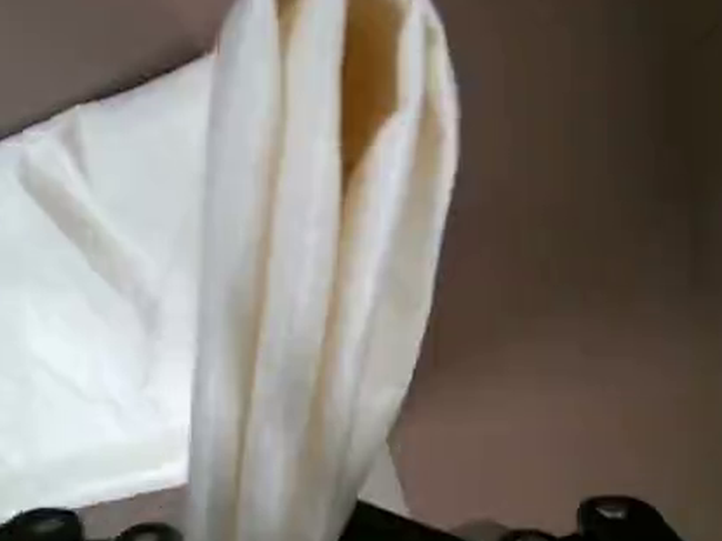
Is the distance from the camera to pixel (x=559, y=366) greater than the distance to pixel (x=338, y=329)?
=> yes
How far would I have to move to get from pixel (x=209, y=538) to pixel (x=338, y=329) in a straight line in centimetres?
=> 4.3cm
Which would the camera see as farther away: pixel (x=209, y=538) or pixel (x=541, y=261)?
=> pixel (x=541, y=261)
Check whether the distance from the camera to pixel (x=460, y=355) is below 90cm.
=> yes
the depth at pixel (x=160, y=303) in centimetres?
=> 39.8cm
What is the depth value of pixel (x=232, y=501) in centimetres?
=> 11.2cm
